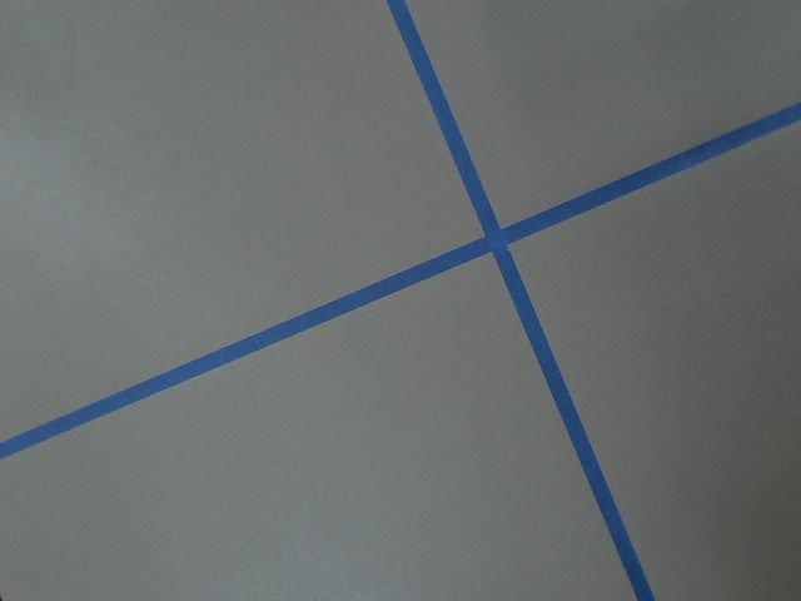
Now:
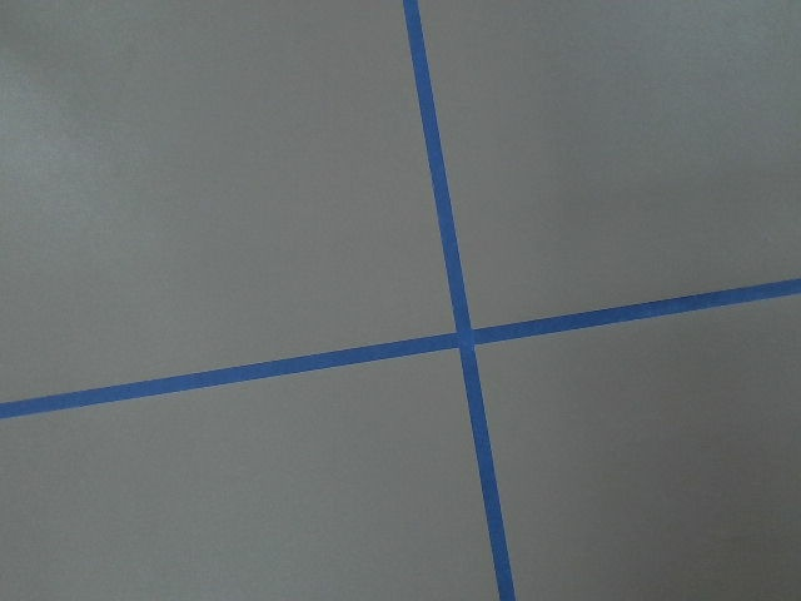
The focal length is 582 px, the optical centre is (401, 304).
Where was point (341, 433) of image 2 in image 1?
[393, 368]
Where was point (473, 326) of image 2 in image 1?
[501, 225]
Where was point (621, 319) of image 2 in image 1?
[657, 178]
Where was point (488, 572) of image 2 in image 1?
[575, 469]
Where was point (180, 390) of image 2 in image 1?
[222, 364]
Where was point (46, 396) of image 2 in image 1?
[94, 402]
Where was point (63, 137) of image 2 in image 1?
[31, 138]
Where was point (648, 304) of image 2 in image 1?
[683, 155]
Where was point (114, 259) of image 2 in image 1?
[119, 251]
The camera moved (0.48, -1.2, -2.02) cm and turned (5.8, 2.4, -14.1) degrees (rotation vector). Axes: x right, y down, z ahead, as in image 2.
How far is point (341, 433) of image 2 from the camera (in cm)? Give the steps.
In image 1: (393, 368)
Lens distortion: small
Corrected for the turn = (393, 368) rotated by (-5.8, -2.4, 14.1) degrees = (346, 421)
Disparity in y = 421 - 433 = -12 px
Pixels from centre = 421 - 304 = 117 px
Depth = (focal length * move down - pixels from centre * move ahead) / disparity = (582 * (-1.2) - 117 * (-2.02)) / (-12) = (-698.4 - (-236.34)) / (-12) = -462.06 / (-12) = 38.5 cm
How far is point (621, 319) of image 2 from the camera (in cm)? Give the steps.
In image 1: (657, 178)
Lens distortion: small
Corrected for the turn = (657, 178) rotated by (-5.8, -2.4, 14.1) degrees = (641, 301)
Disparity in x = 641 - 621 = 20 px
Pixels from centre = 641 - 401 = 240 px
Depth = (focal length * move right - pixels from centre * move ahead) / disparity = (582 * 0.48 - 240 * (-2.02)) / 20 = (279.36 - (-484.8)) / 20 = 764.16 / 20 = 38.2 cm
